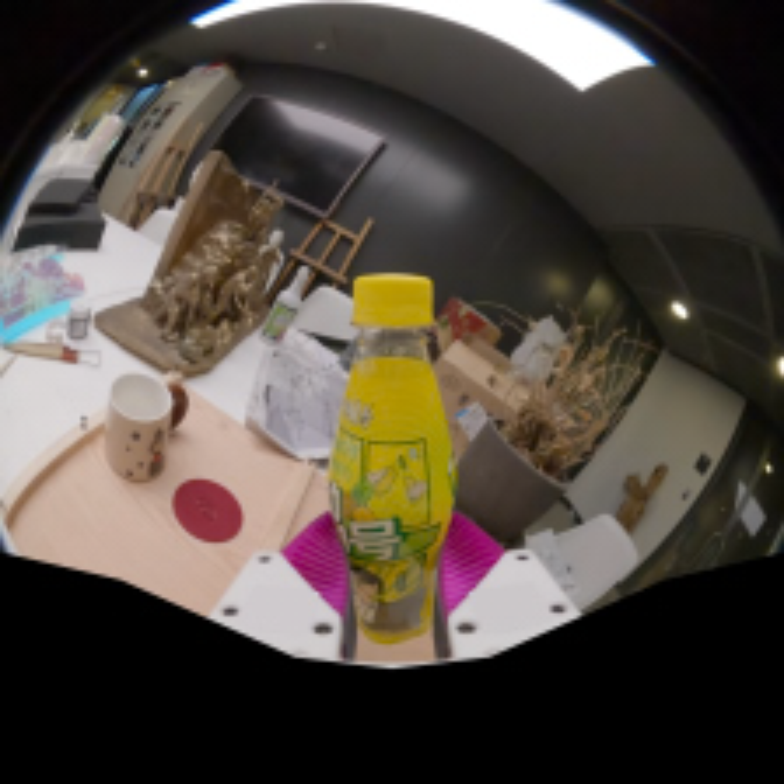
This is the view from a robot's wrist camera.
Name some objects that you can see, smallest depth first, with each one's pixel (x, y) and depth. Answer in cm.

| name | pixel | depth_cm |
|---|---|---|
| red round coaster | [204, 509] | 28.7 |
| bronze relief sculpture | [204, 295] | 47.4 |
| cardboard box | [467, 372] | 82.5 |
| white chair | [600, 554] | 97.0 |
| white chair | [323, 313] | 174.3 |

